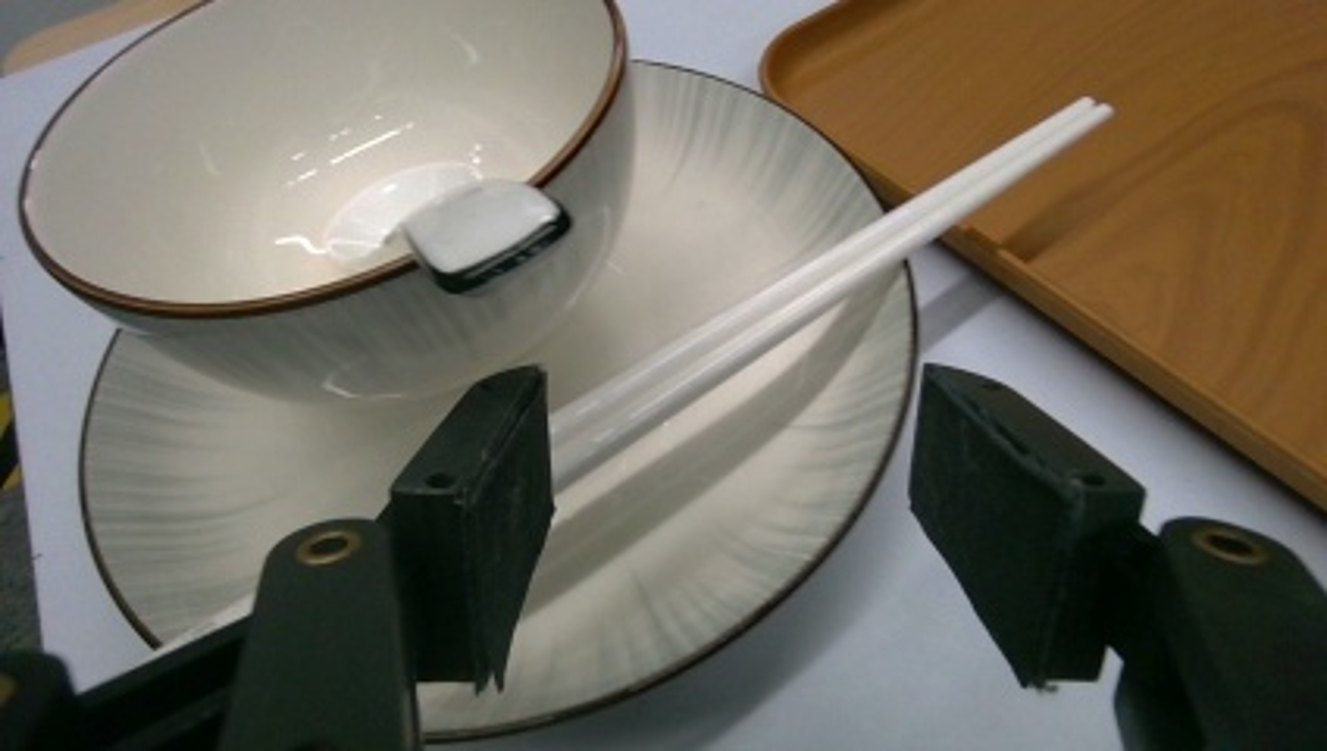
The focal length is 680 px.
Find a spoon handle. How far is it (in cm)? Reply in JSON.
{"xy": [486, 236], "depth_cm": 7.8}
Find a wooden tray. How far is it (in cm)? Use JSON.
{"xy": [1131, 236], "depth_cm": 17.8}
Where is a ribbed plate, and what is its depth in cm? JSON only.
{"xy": [752, 517], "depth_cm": 13.8}
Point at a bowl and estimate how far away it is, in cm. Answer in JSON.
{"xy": [317, 189], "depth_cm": 16.5}
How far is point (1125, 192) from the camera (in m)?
0.186
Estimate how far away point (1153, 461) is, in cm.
14.6
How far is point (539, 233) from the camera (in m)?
0.077
